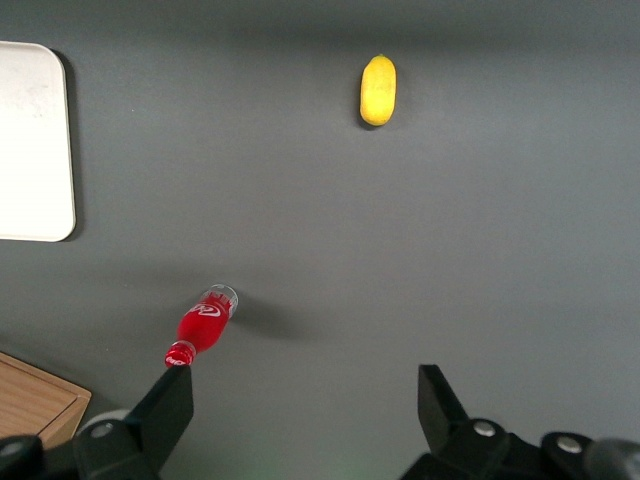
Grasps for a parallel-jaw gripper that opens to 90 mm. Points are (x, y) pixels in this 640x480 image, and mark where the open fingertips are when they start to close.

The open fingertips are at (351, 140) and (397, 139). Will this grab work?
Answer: No

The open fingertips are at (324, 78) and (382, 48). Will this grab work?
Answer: No

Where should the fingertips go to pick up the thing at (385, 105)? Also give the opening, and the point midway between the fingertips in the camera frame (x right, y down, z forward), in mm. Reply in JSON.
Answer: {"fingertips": [[352, 91], [399, 91]], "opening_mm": 64, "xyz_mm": [69, -202, 520]}

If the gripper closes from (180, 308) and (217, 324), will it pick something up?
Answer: No

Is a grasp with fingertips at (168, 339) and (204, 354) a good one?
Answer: Yes

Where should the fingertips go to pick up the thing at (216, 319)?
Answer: [[172, 330], [207, 353]]

